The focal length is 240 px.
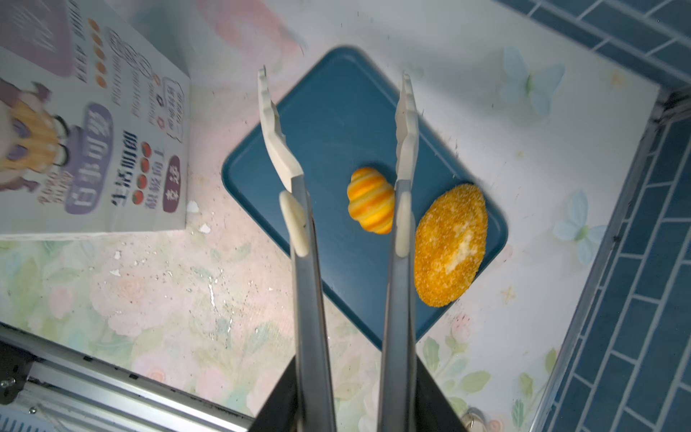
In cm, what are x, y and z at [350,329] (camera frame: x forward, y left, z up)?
(38.0, 0.1, -15.0)

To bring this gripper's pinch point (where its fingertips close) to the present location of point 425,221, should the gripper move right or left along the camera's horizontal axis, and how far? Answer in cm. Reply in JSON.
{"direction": "right", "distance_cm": 10.5}

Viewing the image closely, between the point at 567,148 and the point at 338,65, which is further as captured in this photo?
the point at 567,148

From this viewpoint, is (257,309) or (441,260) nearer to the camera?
(441,260)

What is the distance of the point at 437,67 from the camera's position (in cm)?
36.7

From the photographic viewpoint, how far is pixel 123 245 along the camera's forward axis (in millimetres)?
358

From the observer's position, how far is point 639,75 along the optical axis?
15.74 inches

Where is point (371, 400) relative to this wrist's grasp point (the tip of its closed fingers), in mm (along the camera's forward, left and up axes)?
(291, -32, -207)

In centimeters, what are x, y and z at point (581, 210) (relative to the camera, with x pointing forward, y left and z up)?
(39.3, -37.1, 2.5)

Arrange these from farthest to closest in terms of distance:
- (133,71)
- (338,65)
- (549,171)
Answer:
(549,171) → (338,65) → (133,71)

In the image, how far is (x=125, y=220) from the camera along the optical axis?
26.7 centimetres

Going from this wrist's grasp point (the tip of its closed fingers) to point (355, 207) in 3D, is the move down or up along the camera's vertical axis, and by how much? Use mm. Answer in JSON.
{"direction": "up", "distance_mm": 74}

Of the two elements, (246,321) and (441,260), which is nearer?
(441,260)

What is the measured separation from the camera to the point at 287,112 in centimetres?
36.0

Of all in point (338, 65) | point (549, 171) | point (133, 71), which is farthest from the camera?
point (549, 171)

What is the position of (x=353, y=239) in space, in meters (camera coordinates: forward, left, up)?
(0.370, -0.004, -0.019)

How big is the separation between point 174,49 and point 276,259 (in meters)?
0.320

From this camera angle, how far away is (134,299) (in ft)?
1.186

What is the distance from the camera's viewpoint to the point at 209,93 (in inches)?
14.13

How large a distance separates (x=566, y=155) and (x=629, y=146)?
114mm

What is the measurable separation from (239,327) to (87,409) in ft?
0.819

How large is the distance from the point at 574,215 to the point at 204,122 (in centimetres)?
59.4

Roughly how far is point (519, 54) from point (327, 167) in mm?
342

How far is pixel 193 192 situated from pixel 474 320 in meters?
0.474

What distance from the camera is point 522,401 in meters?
0.403

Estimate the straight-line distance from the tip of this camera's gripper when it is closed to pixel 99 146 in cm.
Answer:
28.7

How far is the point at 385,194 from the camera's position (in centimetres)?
32.9
